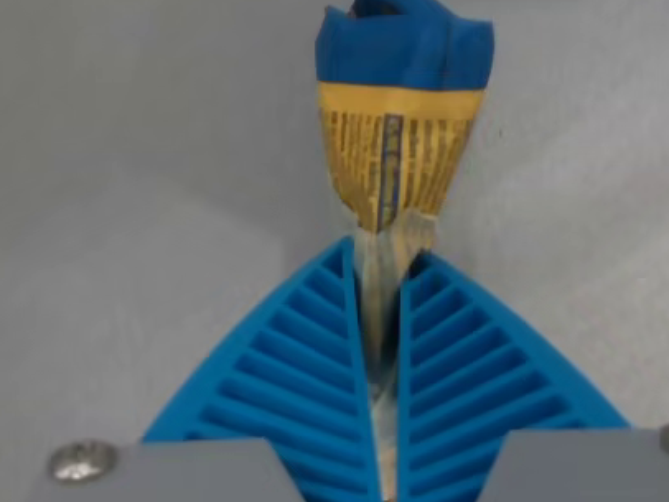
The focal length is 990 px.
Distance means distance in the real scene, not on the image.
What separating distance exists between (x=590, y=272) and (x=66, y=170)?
11.9 cm

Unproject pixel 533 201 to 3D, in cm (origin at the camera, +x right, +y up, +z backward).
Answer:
(4.4, 1.1, -21.9)

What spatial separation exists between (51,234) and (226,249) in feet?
0.128

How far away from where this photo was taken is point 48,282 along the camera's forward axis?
23.1cm

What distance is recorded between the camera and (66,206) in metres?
0.224

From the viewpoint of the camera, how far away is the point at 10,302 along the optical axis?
0.766 feet

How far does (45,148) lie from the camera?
8.63 inches

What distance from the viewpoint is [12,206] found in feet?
0.737

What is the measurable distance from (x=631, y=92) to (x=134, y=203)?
111 millimetres

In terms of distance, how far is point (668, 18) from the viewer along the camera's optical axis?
20.4 centimetres

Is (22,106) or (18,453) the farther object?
(18,453)

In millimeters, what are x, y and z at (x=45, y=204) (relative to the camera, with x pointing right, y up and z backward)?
(-64, 10, -224)

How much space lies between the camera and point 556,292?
0.227m

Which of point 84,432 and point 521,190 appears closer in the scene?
point 521,190

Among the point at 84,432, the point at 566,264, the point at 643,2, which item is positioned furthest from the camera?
the point at 84,432

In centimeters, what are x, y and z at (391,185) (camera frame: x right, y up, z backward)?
(0.9, 1.0, -15.3)

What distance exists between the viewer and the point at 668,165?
21.5 centimetres

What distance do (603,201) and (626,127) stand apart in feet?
0.056

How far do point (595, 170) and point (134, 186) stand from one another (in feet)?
0.332

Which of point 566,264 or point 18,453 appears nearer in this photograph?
point 566,264

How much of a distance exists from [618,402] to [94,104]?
139mm

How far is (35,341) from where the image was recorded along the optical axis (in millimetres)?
237

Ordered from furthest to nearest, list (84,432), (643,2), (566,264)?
(84,432), (566,264), (643,2)
